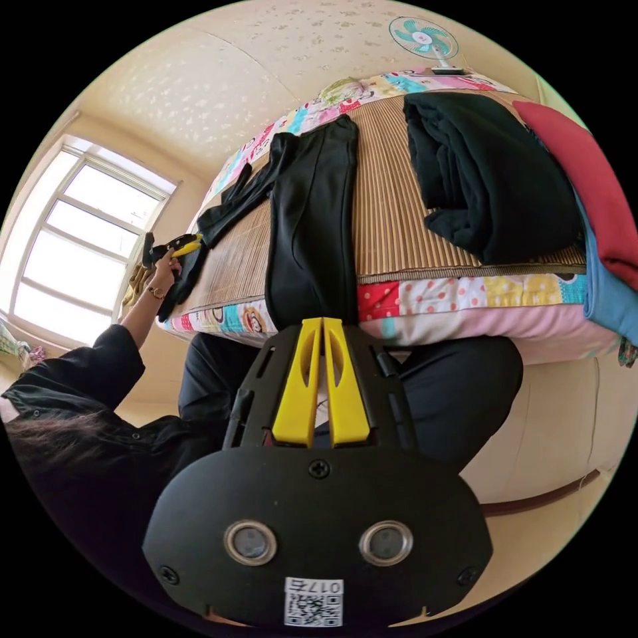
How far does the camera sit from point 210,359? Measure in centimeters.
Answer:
Close to 52.8 centimeters.
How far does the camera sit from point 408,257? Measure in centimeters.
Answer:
Close to 23.3 centimeters.
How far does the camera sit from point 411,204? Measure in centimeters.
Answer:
Close to 24.9 centimeters.
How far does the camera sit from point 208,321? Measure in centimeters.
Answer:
Close to 52.5 centimeters.
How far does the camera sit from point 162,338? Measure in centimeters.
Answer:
Close to 134.4 centimeters.
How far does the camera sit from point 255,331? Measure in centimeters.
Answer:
Close to 41.9 centimeters.
